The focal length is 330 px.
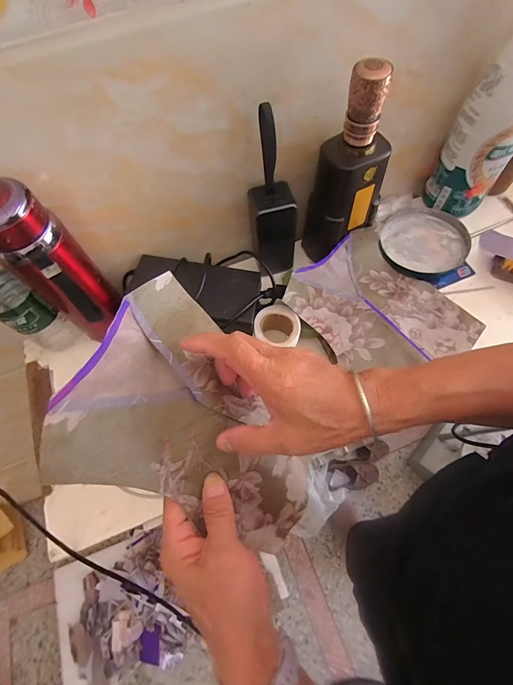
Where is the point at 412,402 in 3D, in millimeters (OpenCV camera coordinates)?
(118, 45, 250)

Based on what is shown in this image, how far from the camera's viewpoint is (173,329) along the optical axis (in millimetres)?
289

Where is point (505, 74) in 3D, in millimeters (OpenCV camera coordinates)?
(280, -301, 373)

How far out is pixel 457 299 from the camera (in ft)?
1.565

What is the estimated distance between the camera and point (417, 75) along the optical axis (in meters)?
0.387

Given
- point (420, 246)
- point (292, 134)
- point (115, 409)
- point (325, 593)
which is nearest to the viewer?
point (115, 409)

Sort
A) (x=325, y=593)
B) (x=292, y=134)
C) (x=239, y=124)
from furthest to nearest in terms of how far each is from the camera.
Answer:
1. (x=325, y=593)
2. (x=292, y=134)
3. (x=239, y=124)

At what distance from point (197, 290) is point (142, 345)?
169 mm

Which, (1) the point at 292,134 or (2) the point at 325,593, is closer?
(1) the point at 292,134

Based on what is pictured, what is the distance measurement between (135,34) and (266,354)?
11.09 inches

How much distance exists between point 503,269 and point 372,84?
33.0 centimetres

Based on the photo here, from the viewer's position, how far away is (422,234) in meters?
0.525

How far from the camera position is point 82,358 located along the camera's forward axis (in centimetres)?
47.4

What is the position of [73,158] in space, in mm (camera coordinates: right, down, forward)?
(-180, -181, 326)

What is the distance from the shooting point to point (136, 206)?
396 mm

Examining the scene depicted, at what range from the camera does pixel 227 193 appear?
43.5cm

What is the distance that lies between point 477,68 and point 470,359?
0.374 meters

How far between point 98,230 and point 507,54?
1.654ft

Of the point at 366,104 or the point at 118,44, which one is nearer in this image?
the point at 118,44

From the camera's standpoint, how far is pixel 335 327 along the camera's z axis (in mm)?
440

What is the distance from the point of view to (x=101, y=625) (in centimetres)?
95.7

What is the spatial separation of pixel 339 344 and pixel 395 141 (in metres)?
0.306

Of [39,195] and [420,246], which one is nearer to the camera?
[39,195]
